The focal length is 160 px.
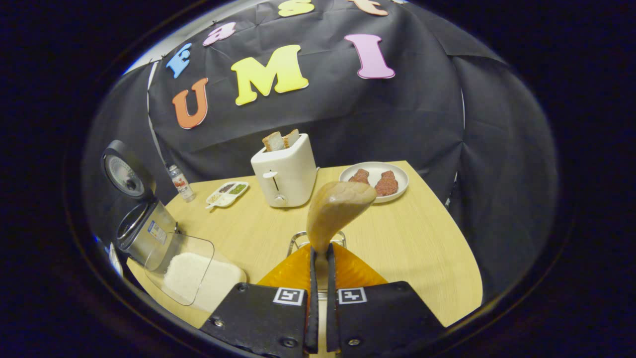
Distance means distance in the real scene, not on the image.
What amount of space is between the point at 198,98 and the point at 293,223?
89.0 cm

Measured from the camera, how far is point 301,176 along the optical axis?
1.315ft

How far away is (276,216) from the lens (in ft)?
1.330

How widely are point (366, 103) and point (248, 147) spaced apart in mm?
586

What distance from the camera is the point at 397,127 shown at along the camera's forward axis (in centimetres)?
60.8

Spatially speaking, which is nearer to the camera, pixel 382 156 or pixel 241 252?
pixel 241 252

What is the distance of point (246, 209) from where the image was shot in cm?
45.3

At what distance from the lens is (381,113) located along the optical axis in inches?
23.13

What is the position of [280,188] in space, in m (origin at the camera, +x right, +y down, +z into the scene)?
(-0.095, 0.018, 0.392)

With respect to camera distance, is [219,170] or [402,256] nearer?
[402,256]

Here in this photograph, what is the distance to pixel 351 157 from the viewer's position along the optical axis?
707 millimetres

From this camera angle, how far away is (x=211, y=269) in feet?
0.759

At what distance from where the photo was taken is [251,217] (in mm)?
419

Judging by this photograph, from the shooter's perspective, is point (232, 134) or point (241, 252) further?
point (232, 134)

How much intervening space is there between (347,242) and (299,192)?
0.189 metres

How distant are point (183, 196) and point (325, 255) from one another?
2.427 feet

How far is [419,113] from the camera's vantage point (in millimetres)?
550

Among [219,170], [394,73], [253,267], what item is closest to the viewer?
[253,267]

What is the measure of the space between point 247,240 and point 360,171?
400 mm

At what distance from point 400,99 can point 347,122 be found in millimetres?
275

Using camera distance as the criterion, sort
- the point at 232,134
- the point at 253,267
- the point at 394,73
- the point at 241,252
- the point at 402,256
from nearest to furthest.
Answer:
1. the point at 402,256
2. the point at 253,267
3. the point at 241,252
4. the point at 394,73
5. the point at 232,134

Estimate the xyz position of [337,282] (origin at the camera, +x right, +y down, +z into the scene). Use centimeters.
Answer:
(1.1, 7.0, 8.0)

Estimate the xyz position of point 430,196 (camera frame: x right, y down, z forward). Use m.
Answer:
(0.291, 0.043, 0.346)
